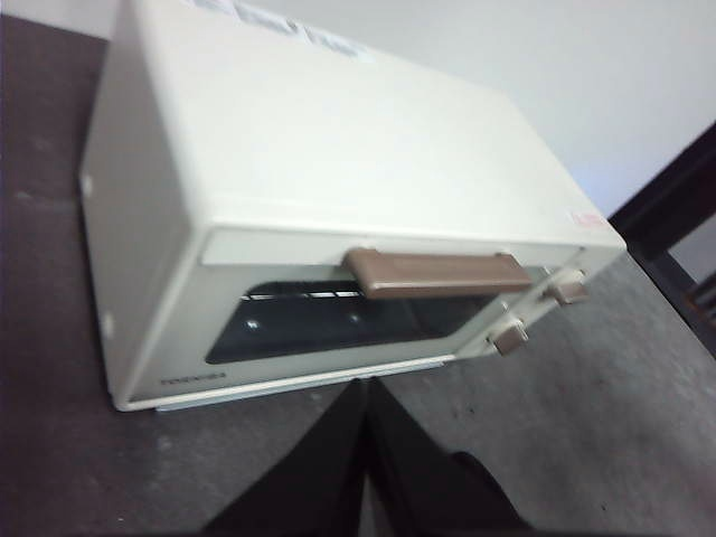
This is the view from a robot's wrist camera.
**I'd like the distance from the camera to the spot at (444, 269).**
28.8 cm

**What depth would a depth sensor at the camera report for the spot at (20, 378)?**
32.3 cm

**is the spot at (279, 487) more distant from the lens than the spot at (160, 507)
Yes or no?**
no

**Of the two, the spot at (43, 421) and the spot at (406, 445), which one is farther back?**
the spot at (43, 421)

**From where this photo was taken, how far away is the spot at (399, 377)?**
48.8 cm

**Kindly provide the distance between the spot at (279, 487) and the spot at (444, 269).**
22.1 cm

